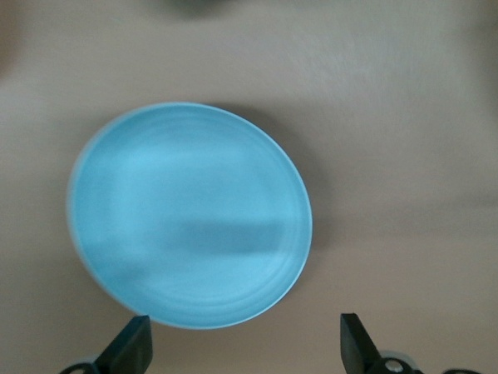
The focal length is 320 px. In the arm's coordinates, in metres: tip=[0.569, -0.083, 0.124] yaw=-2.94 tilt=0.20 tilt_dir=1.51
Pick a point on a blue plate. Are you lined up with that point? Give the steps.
Blue plate: pixel (189, 207)
Where the gripper would land: (261, 226)
Offset right in the picture ≈ -0.063 m
Offset up in the picture ≈ 0.016 m
Picture right, in the arm's axes = (cos(yaw), sin(yaw)) = (cos(-2.94), sin(-2.94)) = (-0.980, -0.200)
Picture up, in the arm's axes = (-sin(yaw), cos(yaw)) = (0.200, -0.980)
Move = offset right × picture right + offset up × picture up = -0.063 × (-0.980, -0.200) + 0.016 × (0.200, -0.980) = (0.065, -0.003) m
New position = tip + move = (0.569, -0.083) + (0.065, -0.003) = (0.634, -0.086) m
Distance to move = √(0.065² + (-0.003)²) = 0.065 m
Lined up (within 0.02 m)? 0.065 ≥ 0.02, so no
